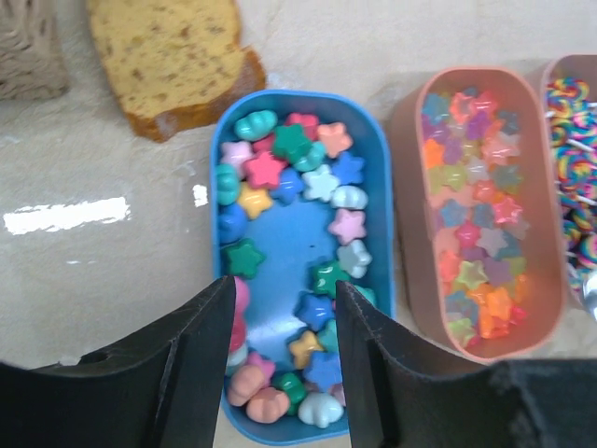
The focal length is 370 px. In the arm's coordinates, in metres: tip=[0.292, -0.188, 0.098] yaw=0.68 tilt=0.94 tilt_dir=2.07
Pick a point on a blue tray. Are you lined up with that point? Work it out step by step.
Blue tray: at (384, 215)
Where the gripper would land, going straight down: (256, 276)
Offset right in the picture ≈ 0.069 m
Offset up in the picture ≈ 0.036 m
Picture right, in the arm's axes = (cos(yaw), sin(yaw)) = (cos(0.68), sin(0.68)) = (0.778, 0.629)
Picture up, in the arm's axes = (-sin(yaw), cos(yaw)) = (-0.629, 0.778)
Move = offset right × picture right + offset up × picture up = 0.069 × (0.778, 0.629) + 0.036 × (-0.629, 0.778) = (0.031, 0.071) m
Target = tip + move = (0.292, -0.188) + (0.031, 0.071) = (0.323, -0.117) m
Length of the move = √(0.031² + 0.071²) = 0.077 m
Lined up (within 0.02 m)? 0.077 ≥ 0.02, so no
